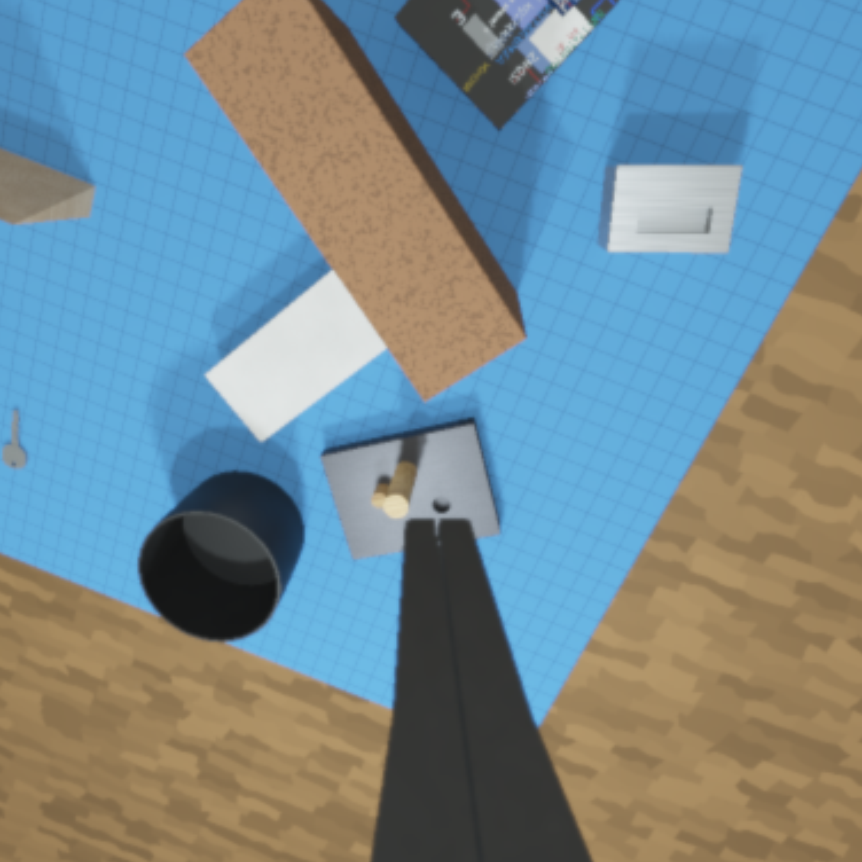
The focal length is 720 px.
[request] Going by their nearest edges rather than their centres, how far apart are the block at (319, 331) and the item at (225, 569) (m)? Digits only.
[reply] 0.039
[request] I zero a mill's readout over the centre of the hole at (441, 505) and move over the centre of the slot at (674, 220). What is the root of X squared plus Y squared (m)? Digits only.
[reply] 0.234
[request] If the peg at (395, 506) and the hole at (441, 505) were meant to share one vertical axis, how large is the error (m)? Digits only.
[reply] 0.035
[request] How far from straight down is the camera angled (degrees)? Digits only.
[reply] 20
